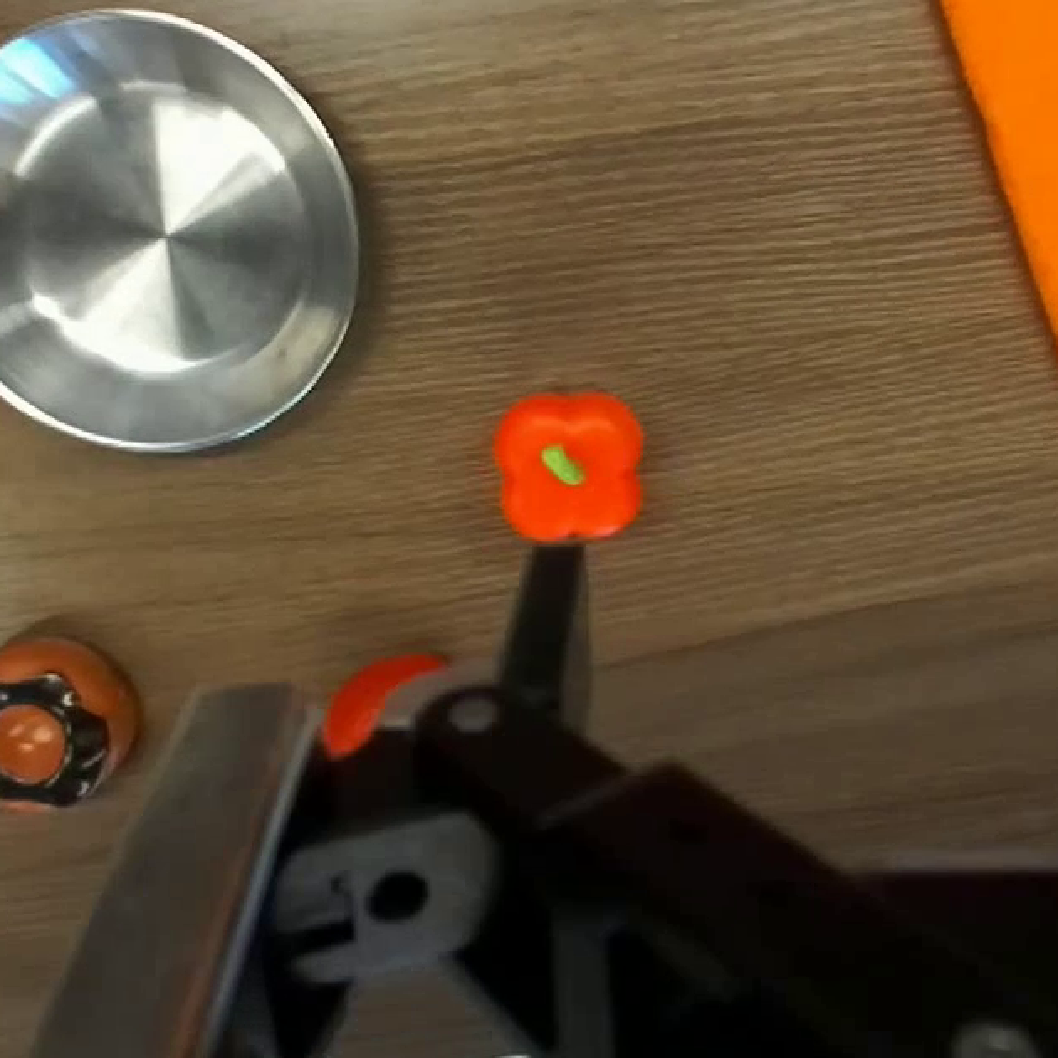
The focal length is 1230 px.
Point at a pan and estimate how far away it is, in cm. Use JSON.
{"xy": [138, 232], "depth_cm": 40.3}
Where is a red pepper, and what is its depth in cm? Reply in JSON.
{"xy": [571, 474], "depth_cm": 36.6}
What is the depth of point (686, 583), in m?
0.447
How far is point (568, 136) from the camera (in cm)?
40.6
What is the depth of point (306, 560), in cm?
43.8
